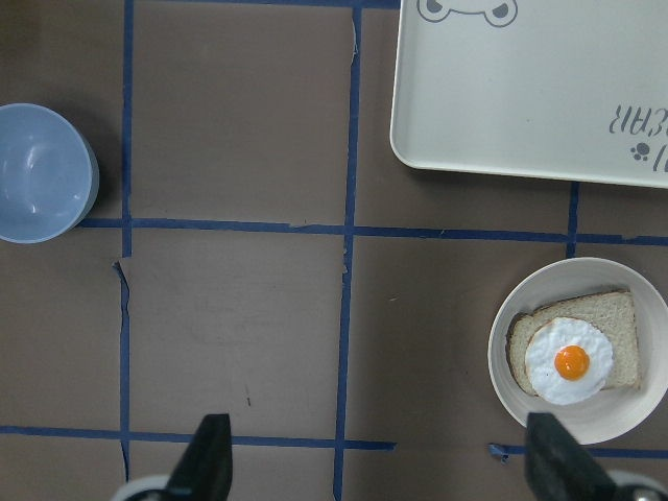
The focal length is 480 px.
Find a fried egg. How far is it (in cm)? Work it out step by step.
Position in the image: (569, 354)
Edges: (548, 401), (587, 322)
Span in pixels = √((587 − 548)² + (401 − 322)²) = 88 px
True span ≈ 9.2 cm
Depth = focal length × true span / span in pixels = 480 × 9.2 / 88 = 50.2 cm
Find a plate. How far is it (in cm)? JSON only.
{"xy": [601, 418], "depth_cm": 52.1}
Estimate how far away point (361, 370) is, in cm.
53.3
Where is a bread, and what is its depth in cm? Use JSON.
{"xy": [609, 312], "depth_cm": 50.7}
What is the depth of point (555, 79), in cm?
51.0
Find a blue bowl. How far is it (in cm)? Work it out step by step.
Position in the image: (49, 174)
Edges: (49, 110), (49, 238)
Span in pixels = 238 − 110 = 128 px
True span ≈ 12.6 cm
Depth = focal length × true span / span in pixels = 480 × 12.6 / 128 = 47.2 cm
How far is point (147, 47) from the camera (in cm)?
50.9
